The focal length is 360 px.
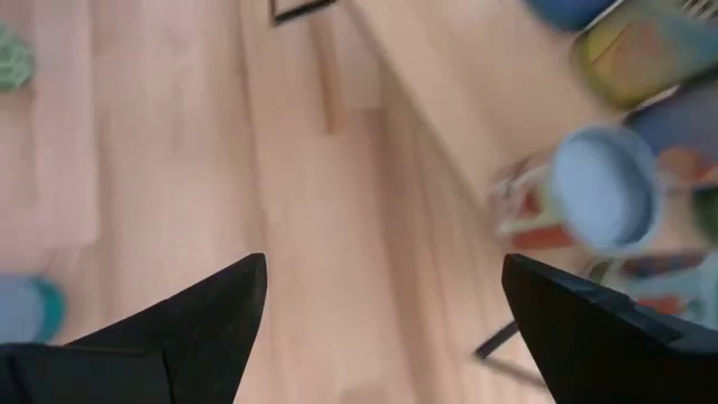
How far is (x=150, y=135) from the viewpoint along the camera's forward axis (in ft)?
1.102

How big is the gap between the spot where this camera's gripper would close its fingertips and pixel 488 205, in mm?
139

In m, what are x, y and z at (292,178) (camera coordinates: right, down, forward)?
(-0.063, -0.024, 0.355)

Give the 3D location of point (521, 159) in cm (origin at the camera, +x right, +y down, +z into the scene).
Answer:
(10.8, -2.9, 23.8)

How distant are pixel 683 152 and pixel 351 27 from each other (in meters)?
0.318

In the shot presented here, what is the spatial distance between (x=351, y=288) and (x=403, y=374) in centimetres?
9.4

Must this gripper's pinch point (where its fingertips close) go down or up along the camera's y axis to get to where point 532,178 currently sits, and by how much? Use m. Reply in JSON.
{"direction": "up", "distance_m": 0.031}

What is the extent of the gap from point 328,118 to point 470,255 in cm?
20.5

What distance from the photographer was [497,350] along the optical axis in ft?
1.202

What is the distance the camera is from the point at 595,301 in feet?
0.238

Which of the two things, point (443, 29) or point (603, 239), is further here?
point (443, 29)

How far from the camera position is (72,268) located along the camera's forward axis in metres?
0.303

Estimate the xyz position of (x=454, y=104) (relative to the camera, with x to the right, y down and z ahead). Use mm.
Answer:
(64, -64, 235)

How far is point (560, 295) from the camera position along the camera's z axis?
0.081 metres

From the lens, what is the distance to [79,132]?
324 mm

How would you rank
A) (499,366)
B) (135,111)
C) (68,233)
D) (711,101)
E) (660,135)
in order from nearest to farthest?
(711,101) < (660,135) < (68,233) < (135,111) < (499,366)

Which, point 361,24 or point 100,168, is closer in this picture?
point 361,24

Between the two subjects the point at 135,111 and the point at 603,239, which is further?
the point at 135,111

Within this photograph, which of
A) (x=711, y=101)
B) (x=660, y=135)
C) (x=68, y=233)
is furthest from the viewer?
(x=68, y=233)

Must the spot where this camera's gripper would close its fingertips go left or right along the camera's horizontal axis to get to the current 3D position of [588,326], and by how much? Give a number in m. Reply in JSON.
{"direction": "right", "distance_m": 0.036}

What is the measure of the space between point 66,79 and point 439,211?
376 mm

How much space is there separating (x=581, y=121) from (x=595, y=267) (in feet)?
0.333

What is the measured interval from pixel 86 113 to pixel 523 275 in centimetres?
38.5

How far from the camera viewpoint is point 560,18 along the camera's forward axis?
0.830 ft

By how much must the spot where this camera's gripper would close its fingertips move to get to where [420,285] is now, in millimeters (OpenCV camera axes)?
(52, 63, 253)

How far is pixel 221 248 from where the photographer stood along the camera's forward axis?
330 mm

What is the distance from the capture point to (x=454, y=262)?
374mm
